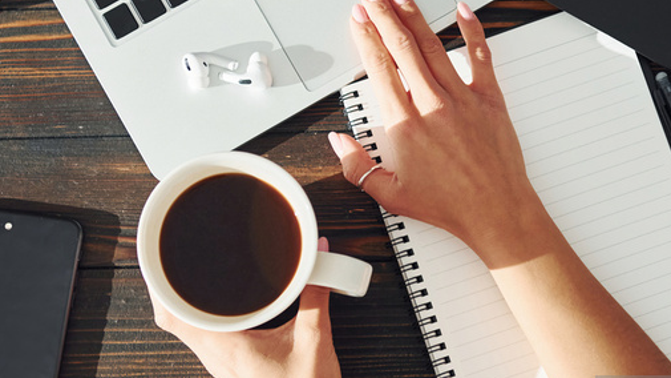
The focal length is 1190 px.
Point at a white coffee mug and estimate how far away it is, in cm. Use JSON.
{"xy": [307, 261], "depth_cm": 63.2}
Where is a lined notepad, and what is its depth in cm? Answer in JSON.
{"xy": [593, 213], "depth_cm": 71.4}
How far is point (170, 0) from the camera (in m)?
0.70
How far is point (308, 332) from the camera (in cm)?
68.0
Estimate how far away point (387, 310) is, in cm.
72.4
